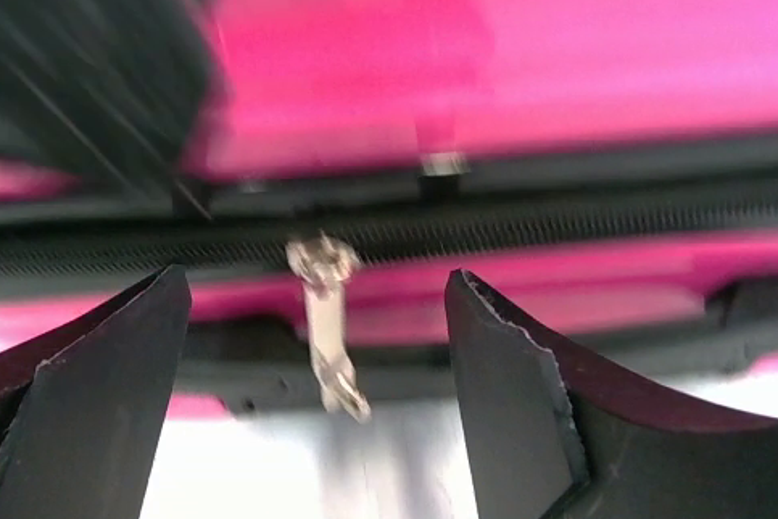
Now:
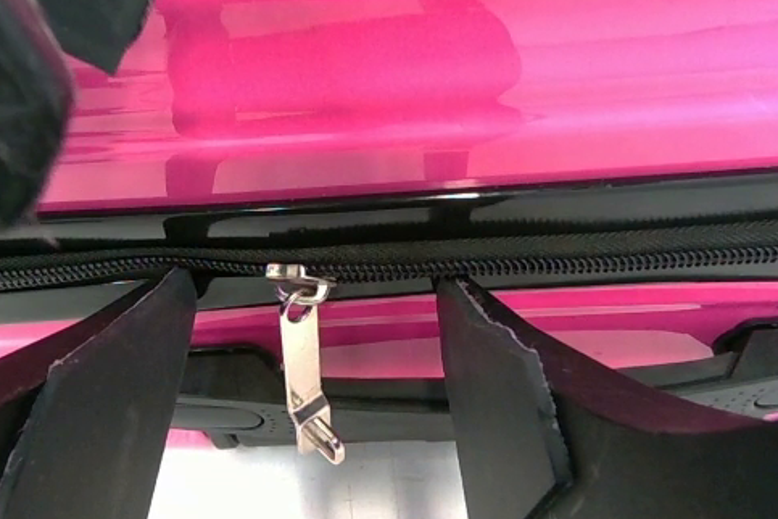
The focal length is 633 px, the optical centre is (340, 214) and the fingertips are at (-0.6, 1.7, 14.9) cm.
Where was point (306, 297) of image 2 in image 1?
[328, 269]
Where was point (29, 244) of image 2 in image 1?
[47, 225]
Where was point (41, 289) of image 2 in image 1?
[54, 271]
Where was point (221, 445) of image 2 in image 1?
[238, 413]
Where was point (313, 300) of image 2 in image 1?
[337, 266]
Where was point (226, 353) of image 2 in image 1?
[243, 325]
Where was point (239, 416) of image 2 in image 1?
[257, 385]
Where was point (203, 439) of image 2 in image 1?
[219, 408]
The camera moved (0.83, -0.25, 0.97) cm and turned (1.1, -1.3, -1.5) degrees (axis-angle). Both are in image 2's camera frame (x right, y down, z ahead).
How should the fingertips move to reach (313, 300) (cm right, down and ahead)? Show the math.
In image 1: (337, 266)
Lens distortion: small
Without the rotation = (337, 266) rotated by (-1.1, 1.3, 1.5) degrees = (350, 278)
Disparity in x = 350 - 313 = 37 px
Pixels from centre = 350 - 340 = 10 px
Depth = (focal length · move right - pixels from centre · move ahead) / disparity = (633 · 0.83 - 10 · 0.97) / 37 = (525.39 - 9.7) / 37 = 515.69 / 37 = 13.9 cm
Right of the camera = (x - centre x) · depth / focal length = (313 - 340) · 13.9 / 633 = -0.6 cm
Down from the camera = (y - centre y) · depth / focal length = (300 - 214) · 13.9 / 633 = 1.9 cm
Offset = (right, down, depth) - fingertips = (-0.6, 1.9, 13.9) - (-0.6, 1.7, 14.9) = (0.0, 0.2, -1.0) cm
Between the fingers? yes
